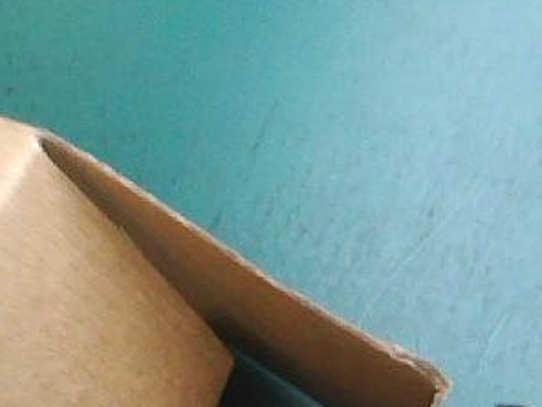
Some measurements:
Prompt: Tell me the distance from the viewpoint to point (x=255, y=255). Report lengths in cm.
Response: 37.7 centimeters

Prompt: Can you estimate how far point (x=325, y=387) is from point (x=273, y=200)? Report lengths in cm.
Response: 9.4 centimeters

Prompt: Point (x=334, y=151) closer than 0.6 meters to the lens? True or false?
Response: True

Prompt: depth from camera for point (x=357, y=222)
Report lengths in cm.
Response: 37.4 centimeters

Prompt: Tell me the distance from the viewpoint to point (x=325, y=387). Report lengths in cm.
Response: 31.7 centimeters

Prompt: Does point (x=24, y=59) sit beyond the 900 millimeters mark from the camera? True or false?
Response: False

